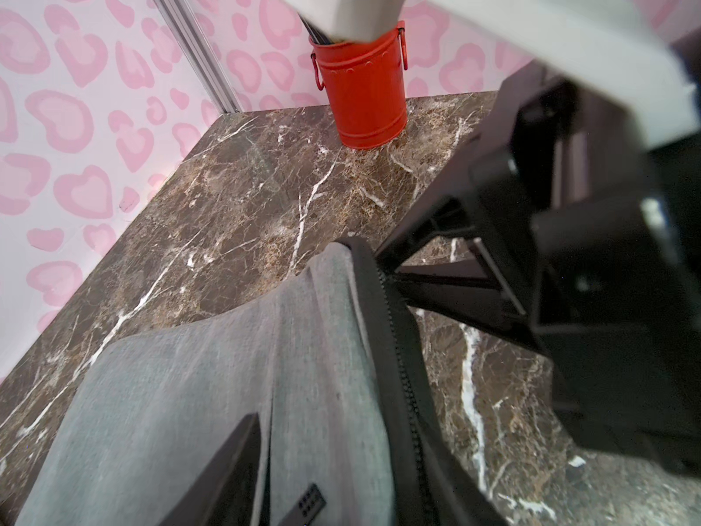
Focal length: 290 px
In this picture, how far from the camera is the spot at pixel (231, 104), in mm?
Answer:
That's 583 mm.
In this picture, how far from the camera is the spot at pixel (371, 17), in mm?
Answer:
That's 66 mm.
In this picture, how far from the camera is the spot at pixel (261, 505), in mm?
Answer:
That's 126 mm.
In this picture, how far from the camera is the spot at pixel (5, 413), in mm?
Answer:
That's 296 mm.
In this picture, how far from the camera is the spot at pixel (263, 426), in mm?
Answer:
That's 147 mm.
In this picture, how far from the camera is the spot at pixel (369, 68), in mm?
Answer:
That's 304 mm.
